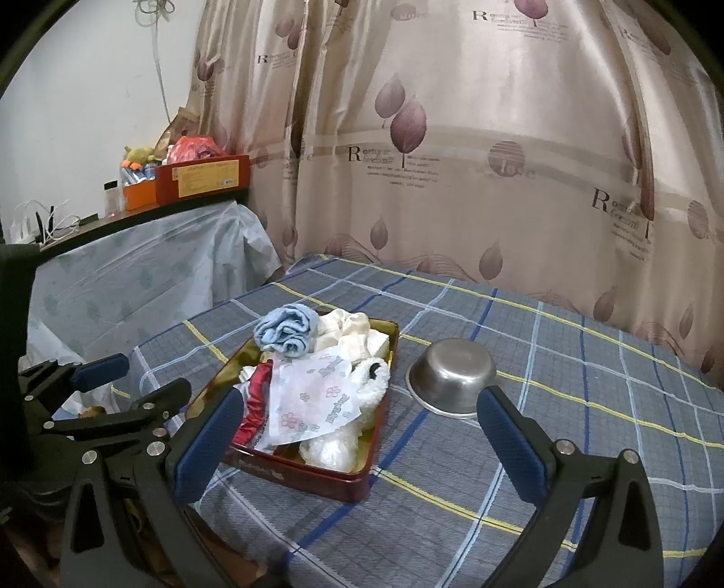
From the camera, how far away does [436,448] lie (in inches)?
9.71

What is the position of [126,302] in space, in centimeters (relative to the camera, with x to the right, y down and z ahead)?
(-70.5, -1.3, 62.3)

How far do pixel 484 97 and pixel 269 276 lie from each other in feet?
2.96

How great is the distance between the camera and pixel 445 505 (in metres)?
0.19

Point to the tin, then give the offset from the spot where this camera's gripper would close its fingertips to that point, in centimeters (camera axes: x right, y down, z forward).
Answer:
[317,475], offset (-3.3, 8.9, 5.1)

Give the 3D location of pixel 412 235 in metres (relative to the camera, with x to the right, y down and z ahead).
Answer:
(0.125, -0.171, 0.647)

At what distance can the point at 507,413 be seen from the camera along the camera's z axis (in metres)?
0.08

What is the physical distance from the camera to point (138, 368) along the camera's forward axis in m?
0.32

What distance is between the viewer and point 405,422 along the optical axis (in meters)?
0.28

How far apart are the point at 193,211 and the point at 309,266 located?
1.502ft

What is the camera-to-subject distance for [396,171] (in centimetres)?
59.4

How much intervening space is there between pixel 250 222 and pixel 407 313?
711 mm

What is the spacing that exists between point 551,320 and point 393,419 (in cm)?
39.2

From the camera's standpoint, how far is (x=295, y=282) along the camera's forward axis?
60.6cm

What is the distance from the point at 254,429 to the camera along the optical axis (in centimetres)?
23.2

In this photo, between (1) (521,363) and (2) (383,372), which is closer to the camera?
(2) (383,372)

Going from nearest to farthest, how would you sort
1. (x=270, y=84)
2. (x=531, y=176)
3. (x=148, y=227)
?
(x=531, y=176)
(x=148, y=227)
(x=270, y=84)

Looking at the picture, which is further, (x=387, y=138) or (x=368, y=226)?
(x=368, y=226)
